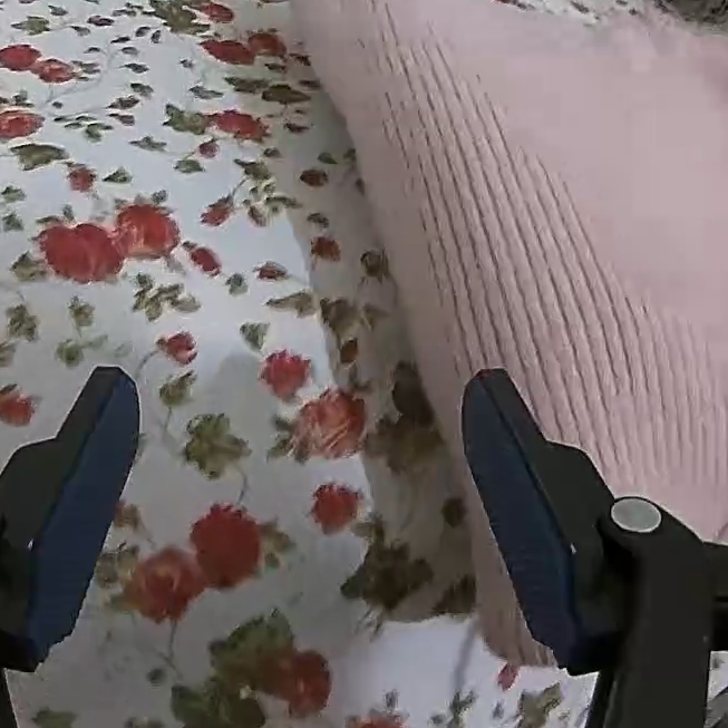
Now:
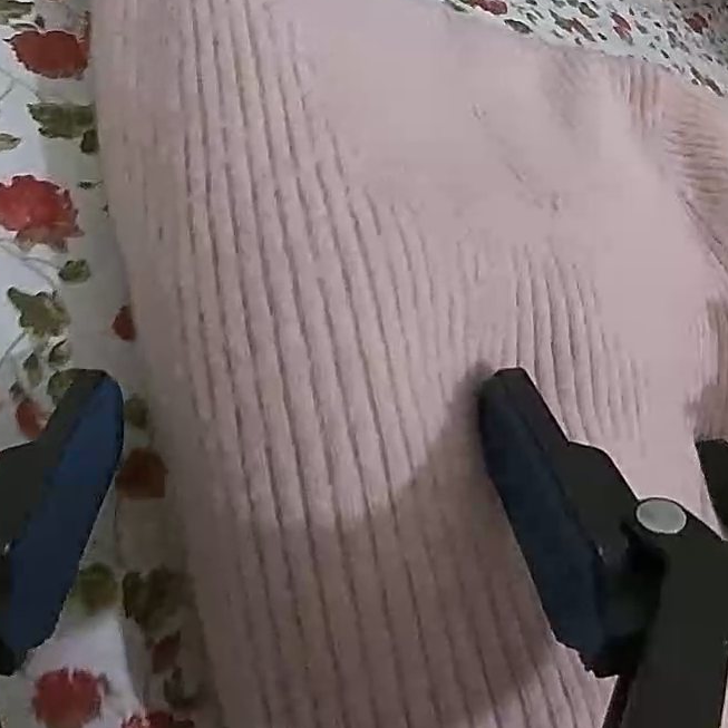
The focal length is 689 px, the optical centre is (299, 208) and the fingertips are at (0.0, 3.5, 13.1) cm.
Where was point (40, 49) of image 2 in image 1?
[222, 49]
